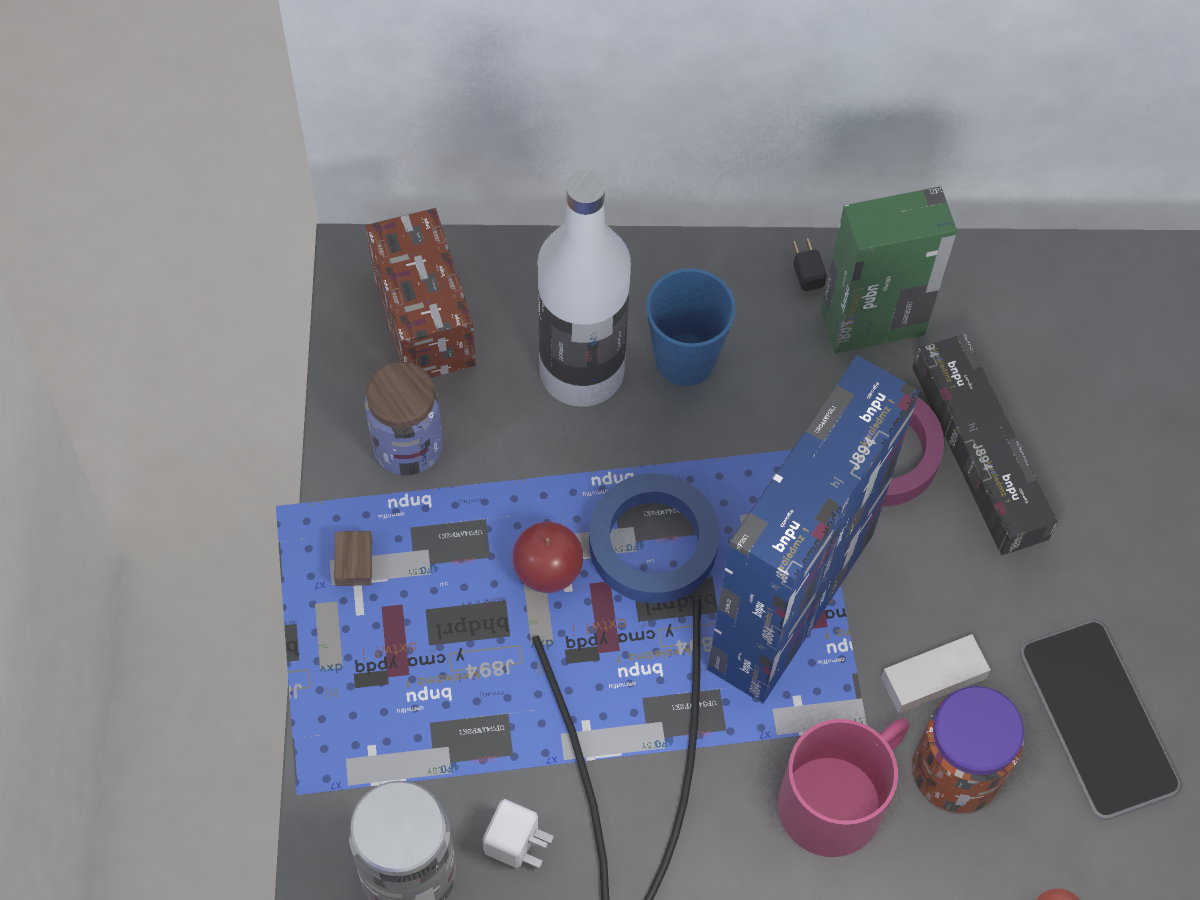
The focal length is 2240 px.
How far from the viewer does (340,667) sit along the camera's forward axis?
1.863 meters

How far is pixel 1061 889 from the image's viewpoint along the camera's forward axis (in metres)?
1.760

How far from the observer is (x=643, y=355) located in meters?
1.996

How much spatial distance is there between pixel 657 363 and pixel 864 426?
0.350m

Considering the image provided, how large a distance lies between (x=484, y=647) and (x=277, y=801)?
0.870 metres

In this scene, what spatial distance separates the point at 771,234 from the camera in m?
2.052

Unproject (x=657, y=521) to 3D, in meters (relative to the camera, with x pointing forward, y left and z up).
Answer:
(1.926, -0.050, -0.062)

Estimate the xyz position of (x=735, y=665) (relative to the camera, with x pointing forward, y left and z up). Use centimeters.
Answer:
(182.0, -11.0, -17.5)

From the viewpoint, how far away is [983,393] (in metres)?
1.941

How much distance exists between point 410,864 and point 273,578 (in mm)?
1166

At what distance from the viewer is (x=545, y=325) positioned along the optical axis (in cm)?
187.4

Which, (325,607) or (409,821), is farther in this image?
(325,607)

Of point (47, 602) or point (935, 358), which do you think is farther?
point (47, 602)

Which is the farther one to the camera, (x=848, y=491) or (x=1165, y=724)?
(x=1165, y=724)

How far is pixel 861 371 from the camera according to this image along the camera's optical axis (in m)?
1.681

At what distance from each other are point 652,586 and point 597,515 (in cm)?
7.9

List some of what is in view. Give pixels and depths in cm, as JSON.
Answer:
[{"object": "jar", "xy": [968, 749], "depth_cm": 172.6}]

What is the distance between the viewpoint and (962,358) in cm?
195.5
